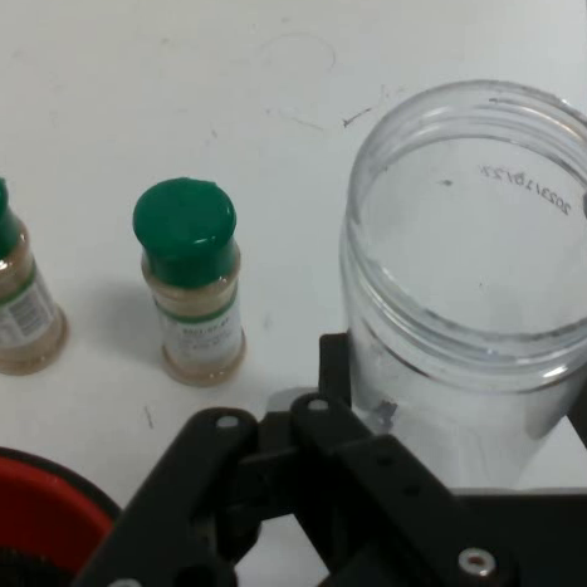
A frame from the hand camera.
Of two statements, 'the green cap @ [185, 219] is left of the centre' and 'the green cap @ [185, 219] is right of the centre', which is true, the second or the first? the first
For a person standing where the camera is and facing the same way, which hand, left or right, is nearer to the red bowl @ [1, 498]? left
